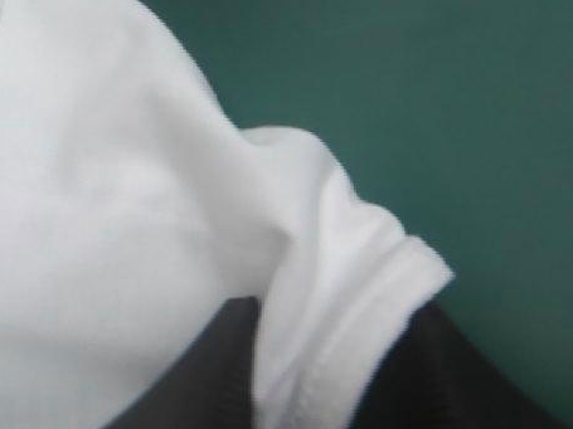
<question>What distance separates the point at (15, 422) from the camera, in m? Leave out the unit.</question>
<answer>0.131</answer>
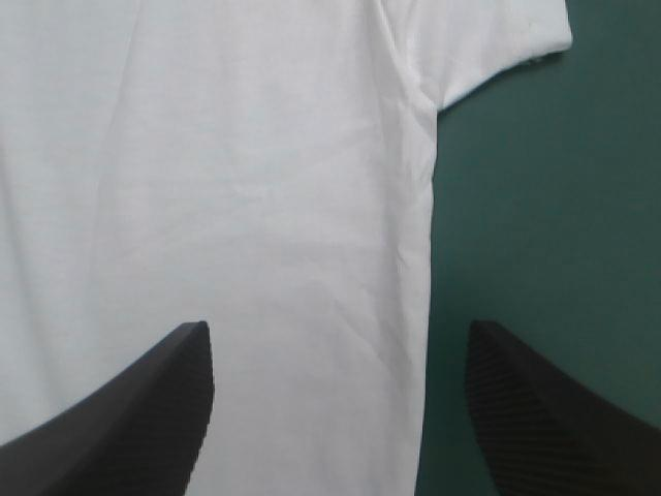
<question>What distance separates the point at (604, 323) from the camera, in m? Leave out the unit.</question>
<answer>0.200</answer>
